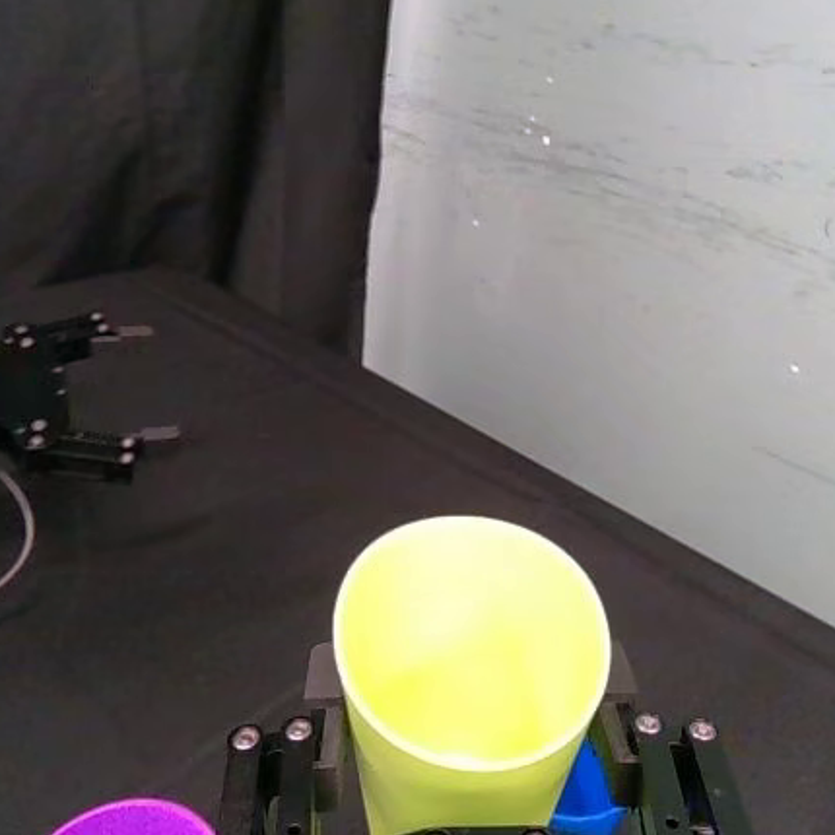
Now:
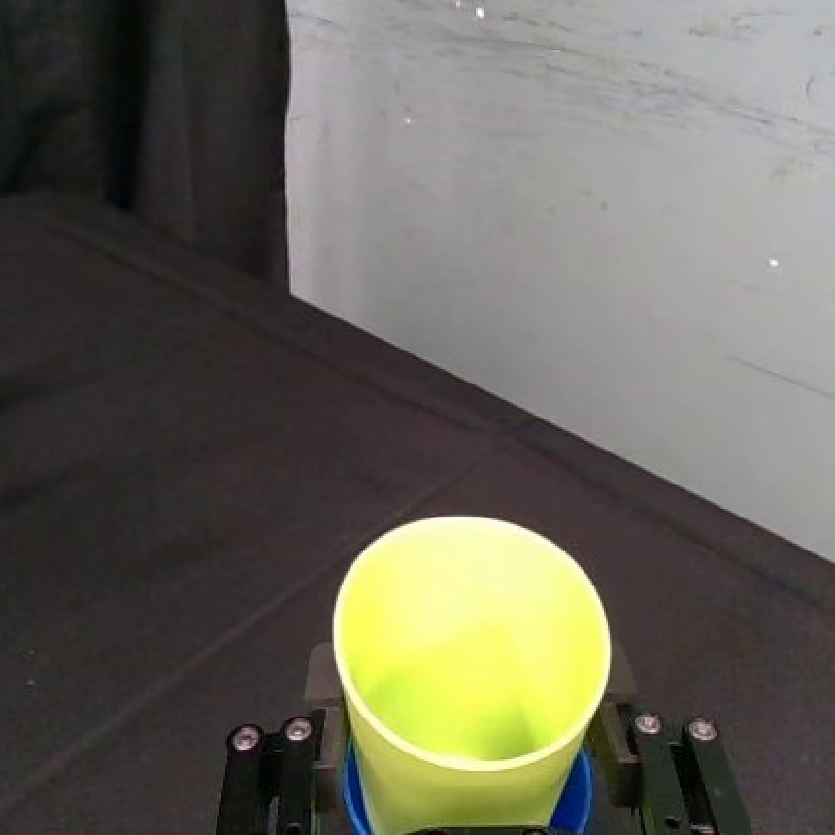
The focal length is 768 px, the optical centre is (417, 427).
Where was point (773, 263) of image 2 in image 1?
[794, 369]
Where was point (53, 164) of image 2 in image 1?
[170, 247]
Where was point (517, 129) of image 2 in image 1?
[574, 238]
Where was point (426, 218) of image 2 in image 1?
[487, 307]
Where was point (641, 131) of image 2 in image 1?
[683, 249]
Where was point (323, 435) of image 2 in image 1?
[411, 498]
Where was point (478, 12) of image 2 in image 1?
[544, 140]
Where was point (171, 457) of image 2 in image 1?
[289, 508]
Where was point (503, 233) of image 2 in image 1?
[557, 326]
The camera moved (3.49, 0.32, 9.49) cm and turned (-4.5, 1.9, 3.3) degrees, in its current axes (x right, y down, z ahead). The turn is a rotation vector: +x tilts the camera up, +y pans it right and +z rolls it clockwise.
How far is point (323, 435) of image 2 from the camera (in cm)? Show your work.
Same point in image 1: (411, 498)
Lens distortion: small
Corrected for the turn = (411, 498) rotated by (4.5, -1.9, -3.3) degrees = (388, 438)
Parallax in x = 388 − 323 = 65 px
Pixels from centre = 388 − 417 = -29 px
Depth = (focal length × move right − pixels from centre × move ahead) / parallax = (768 × 3.49 − (-29) × 9.49) / 65 = (2680.32 − (-275.21)) / 65 = 2955.53 / 65 = 45.5 cm
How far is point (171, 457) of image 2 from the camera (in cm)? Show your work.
Same point in image 1: (289, 508)
Lens distortion: small
Corrected for the turn = (289, 508) rotated by (4.5, -1.9, -3.3) degrees = (267, 456)
Parallax in x = 267 − 171 = 96 px
Pixels from centre = 267 − 417 = -150 px
Depth = (focal length × move right − pixels from centre × move ahead) / parallax = (768 × 3.49 − (-150) × 9.49) / 96 = (2680.32 − (-1423.5)) / 96 = 4103.82 / 96 = 42.7 cm
